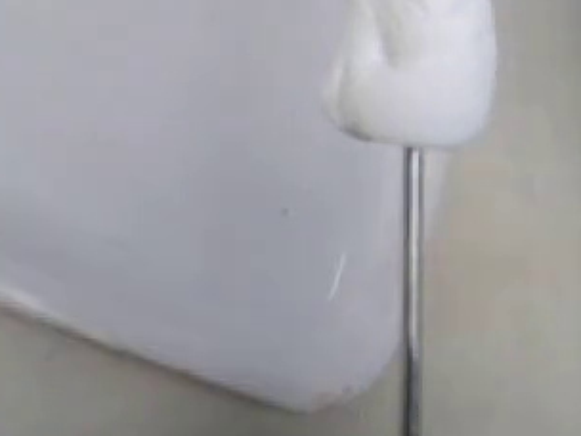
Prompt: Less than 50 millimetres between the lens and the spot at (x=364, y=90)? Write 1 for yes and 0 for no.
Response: 0

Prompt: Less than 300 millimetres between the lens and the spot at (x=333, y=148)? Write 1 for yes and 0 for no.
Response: 1

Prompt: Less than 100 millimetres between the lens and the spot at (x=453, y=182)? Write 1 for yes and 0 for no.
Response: 0

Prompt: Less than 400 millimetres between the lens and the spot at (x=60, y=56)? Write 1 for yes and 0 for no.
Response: 1

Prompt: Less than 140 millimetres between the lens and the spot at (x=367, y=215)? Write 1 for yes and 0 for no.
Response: 0

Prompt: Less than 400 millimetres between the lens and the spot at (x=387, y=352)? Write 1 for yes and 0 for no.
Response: 1

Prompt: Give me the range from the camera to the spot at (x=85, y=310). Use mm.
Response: 175 millimetres

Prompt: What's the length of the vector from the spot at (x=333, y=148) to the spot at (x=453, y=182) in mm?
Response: 50 millimetres

